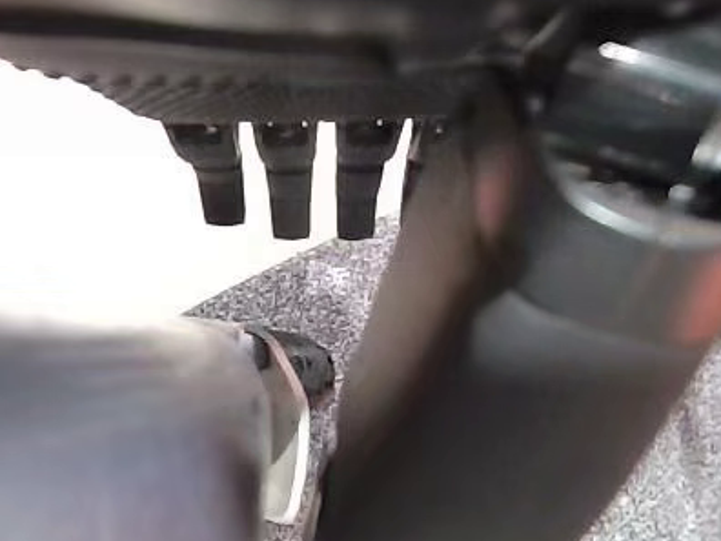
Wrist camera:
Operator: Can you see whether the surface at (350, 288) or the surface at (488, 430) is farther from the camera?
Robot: the surface at (350, 288)
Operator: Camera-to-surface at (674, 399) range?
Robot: approximately 0.073 meters
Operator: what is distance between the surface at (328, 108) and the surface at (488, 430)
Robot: approximately 0.050 meters
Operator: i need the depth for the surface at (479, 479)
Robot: approximately 0.082 meters
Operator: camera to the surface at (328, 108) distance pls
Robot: approximately 0.077 meters
